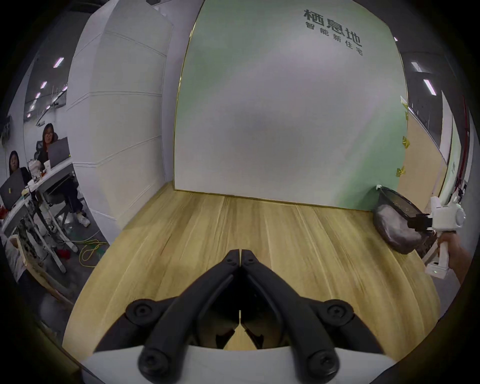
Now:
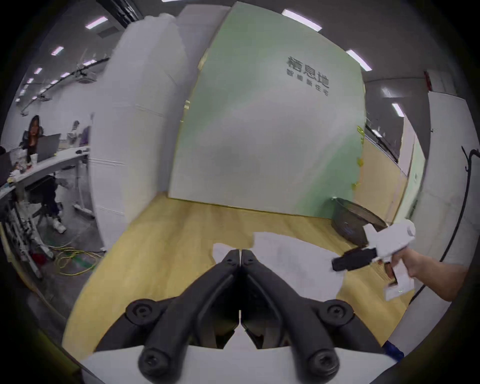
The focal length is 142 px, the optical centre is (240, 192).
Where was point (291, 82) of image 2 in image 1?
[313, 37]
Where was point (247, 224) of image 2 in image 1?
[267, 223]
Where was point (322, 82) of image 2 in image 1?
[352, 39]
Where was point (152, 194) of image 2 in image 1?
[156, 186]
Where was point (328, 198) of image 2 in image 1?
[371, 187]
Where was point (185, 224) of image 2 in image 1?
[185, 226]
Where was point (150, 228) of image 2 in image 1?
[143, 233]
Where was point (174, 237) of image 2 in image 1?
[168, 246]
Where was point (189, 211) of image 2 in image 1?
[194, 207]
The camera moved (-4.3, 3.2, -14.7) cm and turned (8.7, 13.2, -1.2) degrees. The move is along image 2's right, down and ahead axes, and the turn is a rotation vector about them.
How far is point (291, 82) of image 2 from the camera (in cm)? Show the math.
In image 1: (313, 37)
Lens distortion: too large to triangulate
Depth: about 55.9 cm
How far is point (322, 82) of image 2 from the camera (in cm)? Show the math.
In image 1: (352, 39)
Lens distortion: too large to triangulate
Depth: about 58.7 cm
